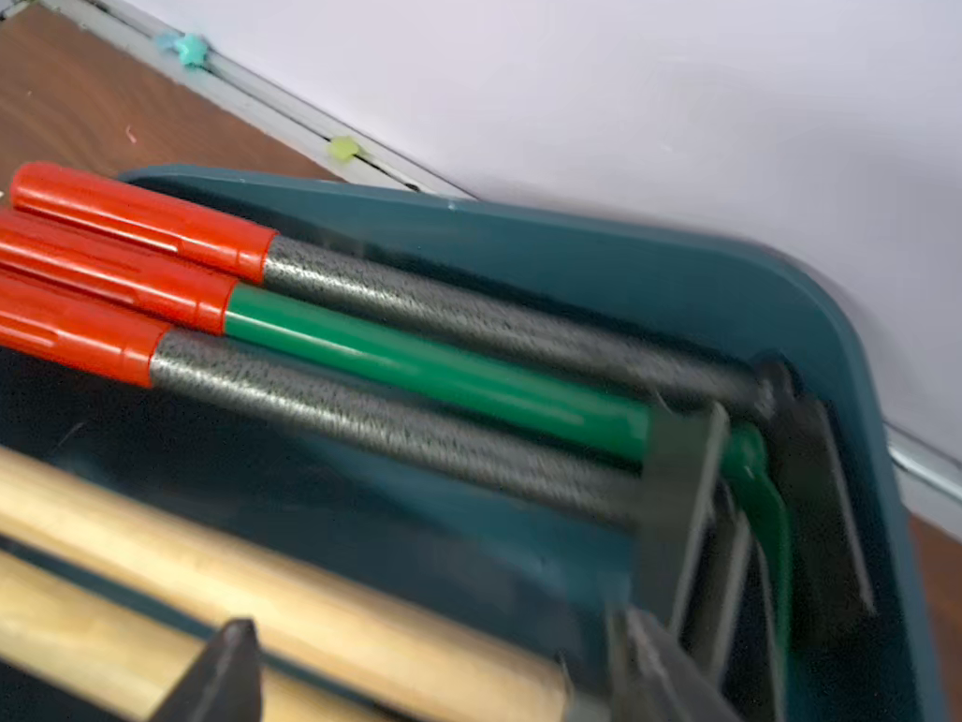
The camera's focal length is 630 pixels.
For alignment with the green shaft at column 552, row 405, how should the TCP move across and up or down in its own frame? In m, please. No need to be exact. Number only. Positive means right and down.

0.05, 0.06

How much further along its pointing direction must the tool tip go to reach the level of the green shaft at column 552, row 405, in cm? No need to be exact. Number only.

14

